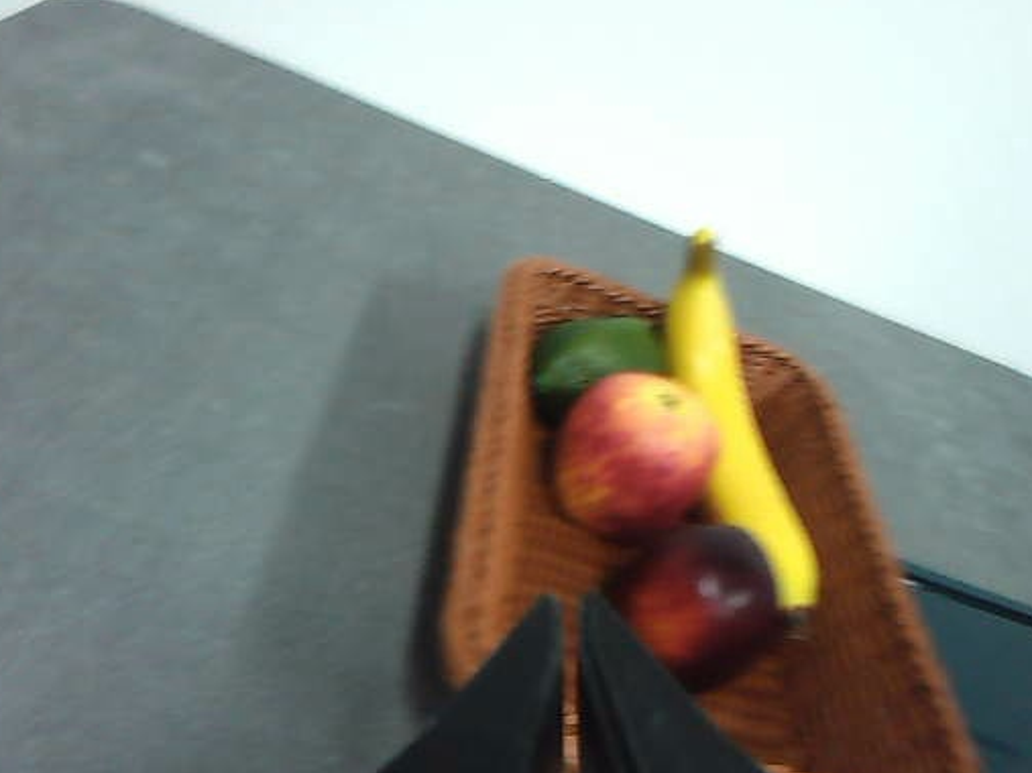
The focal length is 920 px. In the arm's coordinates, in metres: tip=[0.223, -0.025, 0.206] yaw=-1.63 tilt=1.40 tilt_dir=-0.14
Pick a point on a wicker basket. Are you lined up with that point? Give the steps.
Wicker basket: at (497, 523)
Going straight down, the gripper lands: below the picture
Offset right in the picture ≈ 0.019 m
Offset up in the picture ≈ 0.158 m
Picture right, in the arm's axes = (cos(yaw), sin(yaw)) = (cos(-1.63), sin(-1.63)) = (-0.059, -0.998)
Picture up, in the arm's axes = (-sin(yaw), cos(yaw)) = (0.998, -0.059)
Move = offset right × picture right + offset up × picture up = 0.019 × (-0.059, -0.998) + 0.158 × (0.998, -0.059) = (0.157, -0.028) m
Goal = tip + move = (0.223, -0.025) + (0.157, -0.028) = (0.380, -0.053) m
Distance to move = √(0.157² + (-0.028)²) = 0.159 m
Lined up (within 0.02 m)? 0.159 ≥ 0.02, so no
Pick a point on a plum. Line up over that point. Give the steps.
Plum: at (703, 605)
Going straight down, the gripper lands: below the picture
Offset right in the picture ≈ 0.099 m
Offset up in the picture ≈ 0.155 m
Picture right, in the arm's axes = (cos(yaw), sin(yaw)) = (cos(-1.63), sin(-1.63)) = (-0.059, -0.998)
Picture up, in the arm's axes = (-sin(yaw), cos(yaw)) = (0.998, -0.059)
Move = offset right × picture right + offset up × picture up = 0.099 × (-0.059, -0.998) + 0.155 × (0.998, -0.059) = (0.149, -0.108) m
Goal = tip + move = (0.223, -0.025) + (0.149, -0.108) = (0.372, -0.133) m
Distance to move = √(0.149² + (-0.108)²) = 0.184 m
Already lined up (within 0.02 m)? 0.184 ≥ 0.02, so no
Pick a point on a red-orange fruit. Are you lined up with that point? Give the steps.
Red-orange fruit: at (636, 448)
Going straight down, the gripper lands: below the picture
Offset right in the picture ≈ 0.073 m
Offset up in the picture ≈ 0.224 m
Picture right, in the arm's axes = (cos(yaw), sin(yaw)) = (cos(-1.63), sin(-1.63)) = (-0.059, -0.998)
Picture up, in the arm's axes = (-sin(yaw), cos(yaw)) = (0.998, -0.059)
Move = offset right × picture right + offset up × picture up = 0.073 × (-0.059, -0.998) + 0.224 × (0.998, -0.059) = (0.219, -0.086) m
Goal = tip + move = (0.223, -0.025) + (0.219, -0.086) = (0.442, -0.111) m
Distance to move = √(0.219² + (-0.086)²) = 0.235 m
Lined up (within 0.02 m)? 0.235 ≥ 0.02, so no
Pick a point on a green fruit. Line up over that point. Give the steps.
Green fruit: at (595, 361)
Going straight down, the gripper lands: below the picture
Offset right in the picture ≈ 0.058 m
Offset up in the picture ≈ 0.295 m
Picture right, in the arm's axes = (cos(yaw), sin(yaw)) = (cos(-1.63), sin(-1.63)) = (-0.059, -0.998)
Picture up, in the arm's axes = (-sin(yaw), cos(yaw)) = (0.998, -0.059)
Move = offset right × picture right + offset up × picture up = 0.058 × (-0.059, -0.998) + 0.295 × (0.998, -0.059) = (0.291, -0.075) m
Goal = tip + move = (0.223, -0.025) + (0.291, -0.075) = (0.514, -0.100) m
Distance to move = √(0.291² + (-0.075)²) = 0.301 m
Already lined up (within 0.02 m)? 0.301 ≥ 0.02, so no
